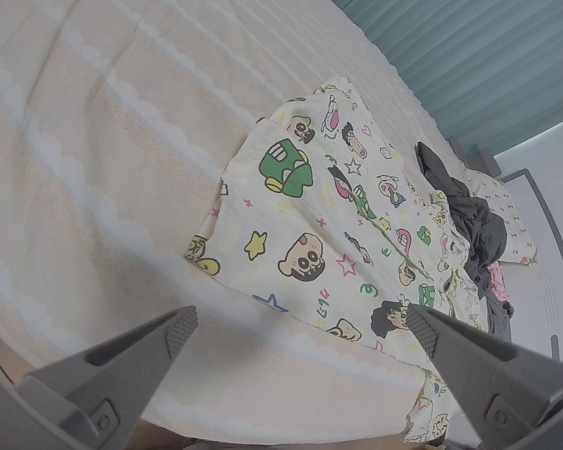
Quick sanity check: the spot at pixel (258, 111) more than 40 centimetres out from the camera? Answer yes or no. no
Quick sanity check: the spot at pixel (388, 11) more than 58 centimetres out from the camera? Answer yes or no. yes
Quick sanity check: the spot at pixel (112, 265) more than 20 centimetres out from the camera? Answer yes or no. no
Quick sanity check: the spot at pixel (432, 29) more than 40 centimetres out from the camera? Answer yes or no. yes
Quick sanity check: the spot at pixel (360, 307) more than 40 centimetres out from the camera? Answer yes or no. no
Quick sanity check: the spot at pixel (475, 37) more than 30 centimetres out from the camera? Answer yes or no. yes
